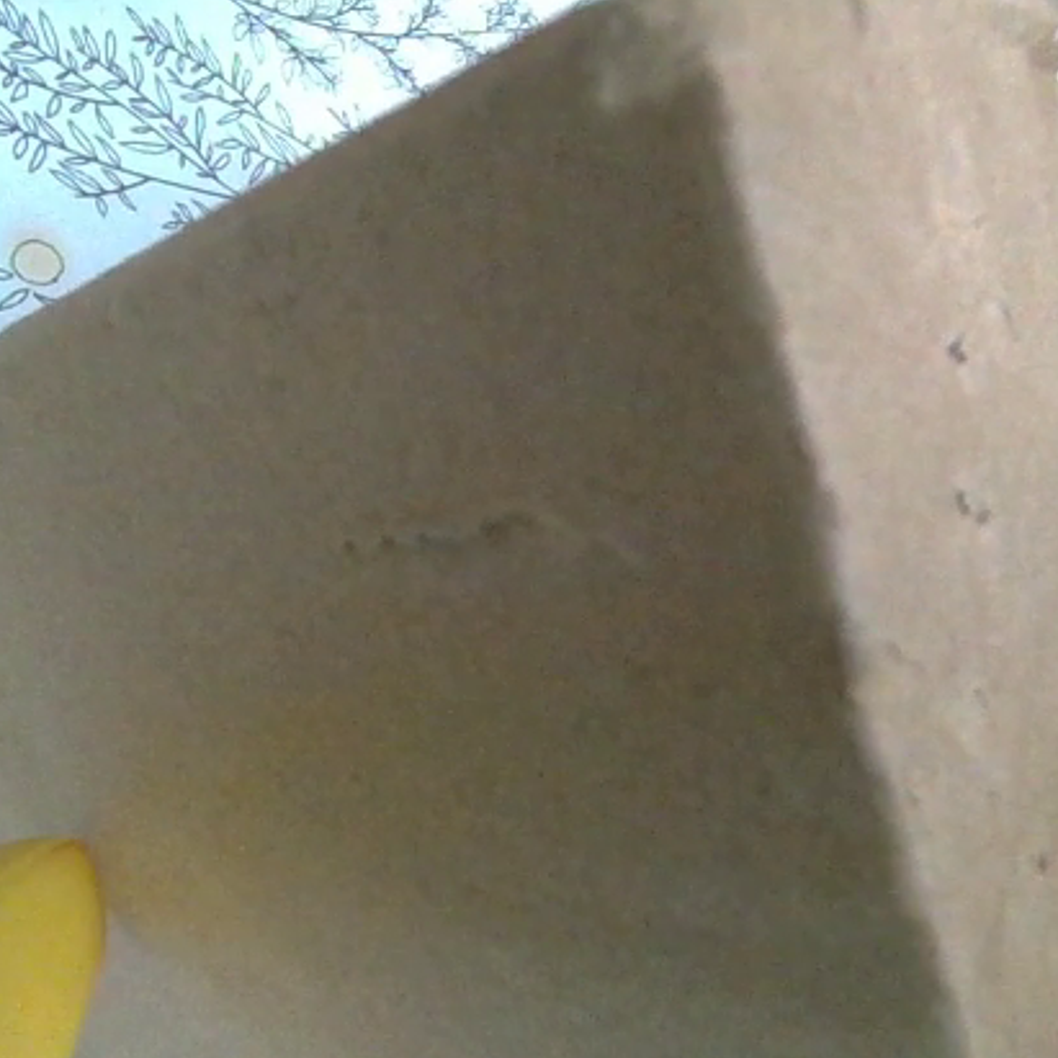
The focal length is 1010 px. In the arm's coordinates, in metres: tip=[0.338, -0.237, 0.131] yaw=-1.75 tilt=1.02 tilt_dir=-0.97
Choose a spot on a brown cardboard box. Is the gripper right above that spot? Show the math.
Brown cardboard box: at (521, 585)
Where the gripper would land: (82, 807)
Offset right in the image ≈ -0.037 m (as if seen from straight overhead; perspective puts the point's pixel right of the landing spot)
Offset up in the image ≈ 0.023 m
Image right, in the arm's axes = (cos(yaw), sin(yaw)) = (cos(-1.75), sin(-1.75)) = (-0.178, -0.984)
Image up, in the arm's axes = (-sin(yaw), cos(yaw)) = (0.984, -0.178)
Move = offset right × image right + offset up × image up = -0.037 × (-0.178, -0.984) + 0.023 × (0.984, -0.178) = (0.029, 0.032) m
New position = tip + move = (0.338, -0.237) + (0.029, 0.032) = (0.367, -0.205) m
Length of the move = √(0.029² + 0.032²) = 0.043 m
Lined up (within 0.02 m)? 0.043 ≥ 0.02, so no
